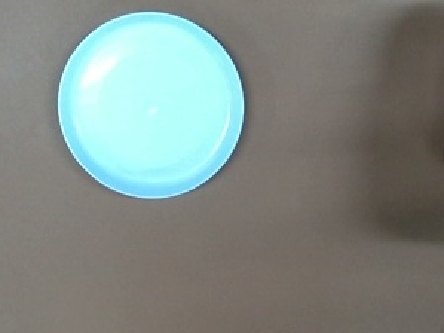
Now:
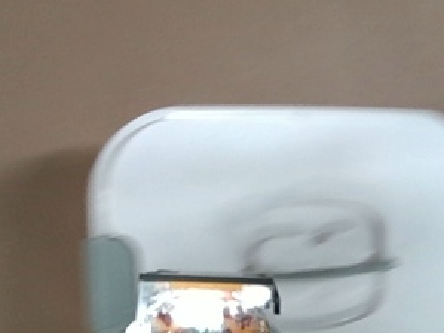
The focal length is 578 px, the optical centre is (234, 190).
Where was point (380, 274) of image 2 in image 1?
out of view
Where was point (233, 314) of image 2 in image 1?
out of view
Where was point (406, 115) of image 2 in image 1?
out of view
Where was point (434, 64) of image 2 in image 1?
out of view
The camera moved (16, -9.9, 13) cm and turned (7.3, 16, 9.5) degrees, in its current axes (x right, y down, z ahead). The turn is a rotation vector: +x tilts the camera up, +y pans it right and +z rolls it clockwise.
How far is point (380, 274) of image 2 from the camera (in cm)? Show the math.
Same point in image 1: out of view, so can't triangulate
Estimated depth ≈ 46.4 cm
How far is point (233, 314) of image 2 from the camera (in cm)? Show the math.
Same point in image 1: out of view, so can't triangulate
Estimated depth ≈ 15.0 cm
